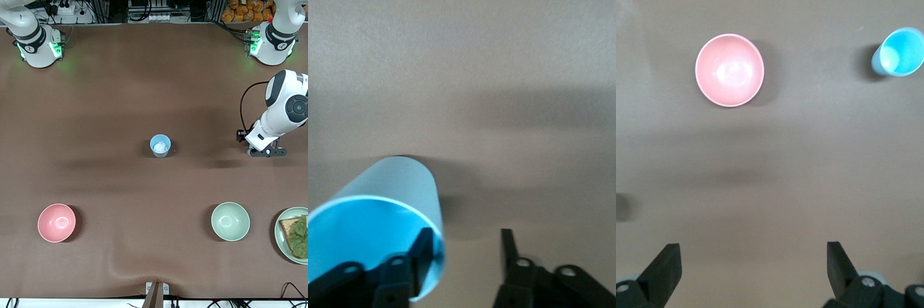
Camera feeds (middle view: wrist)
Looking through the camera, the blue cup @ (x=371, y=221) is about 8 inches away.
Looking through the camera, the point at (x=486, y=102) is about 8 inches away.
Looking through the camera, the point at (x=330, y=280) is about 4 inches away.
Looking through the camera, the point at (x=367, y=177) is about 6 inches away.
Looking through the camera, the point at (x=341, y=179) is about 8 inches away.
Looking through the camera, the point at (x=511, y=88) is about 7 inches away.
